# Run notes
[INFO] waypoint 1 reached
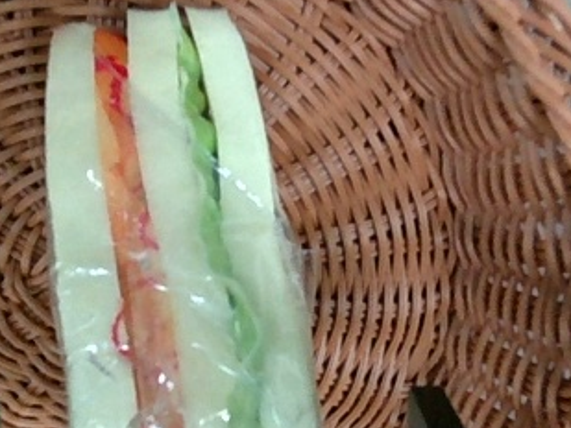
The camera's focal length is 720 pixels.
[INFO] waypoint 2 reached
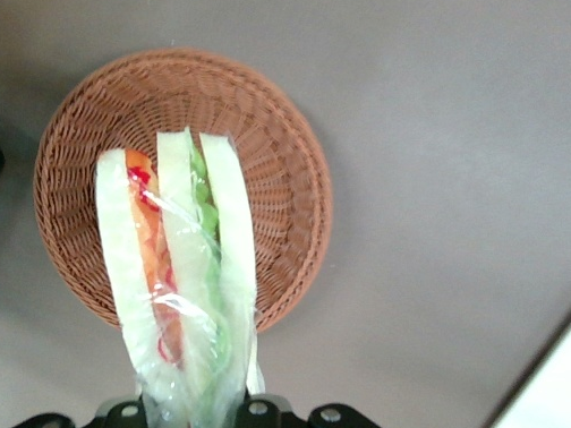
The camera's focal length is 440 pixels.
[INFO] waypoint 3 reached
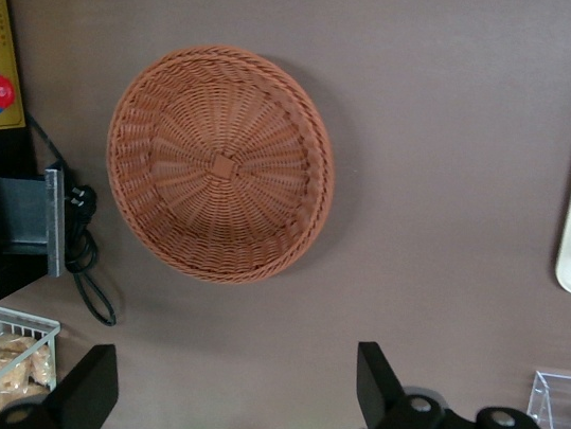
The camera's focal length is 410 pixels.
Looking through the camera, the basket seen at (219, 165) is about 540mm away.
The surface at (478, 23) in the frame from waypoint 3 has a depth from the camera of 438mm.
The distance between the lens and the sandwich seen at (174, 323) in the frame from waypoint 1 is 141mm.
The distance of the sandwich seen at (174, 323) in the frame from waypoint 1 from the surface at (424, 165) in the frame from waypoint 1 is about 102mm.
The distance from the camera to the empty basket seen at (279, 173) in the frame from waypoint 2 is 444mm.
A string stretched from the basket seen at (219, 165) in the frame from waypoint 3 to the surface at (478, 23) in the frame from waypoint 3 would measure 346mm.
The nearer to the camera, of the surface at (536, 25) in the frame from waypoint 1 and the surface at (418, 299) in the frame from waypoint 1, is the surface at (536, 25) in the frame from waypoint 1.
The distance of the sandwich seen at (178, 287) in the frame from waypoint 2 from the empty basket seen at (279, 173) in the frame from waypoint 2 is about 328mm.
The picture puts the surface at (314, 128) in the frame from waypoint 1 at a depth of 205mm.
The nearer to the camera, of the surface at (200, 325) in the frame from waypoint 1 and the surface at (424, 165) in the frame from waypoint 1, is the surface at (200, 325) in the frame from waypoint 1.
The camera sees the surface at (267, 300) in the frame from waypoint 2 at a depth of 442mm.
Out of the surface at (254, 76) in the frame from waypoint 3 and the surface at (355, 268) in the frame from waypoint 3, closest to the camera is the surface at (254, 76) in the frame from waypoint 3.
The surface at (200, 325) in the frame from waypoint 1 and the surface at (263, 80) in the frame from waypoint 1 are 84mm apart.
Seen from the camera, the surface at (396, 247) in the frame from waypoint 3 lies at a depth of 532mm.
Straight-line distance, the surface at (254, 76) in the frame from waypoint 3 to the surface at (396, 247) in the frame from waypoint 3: 277mm.
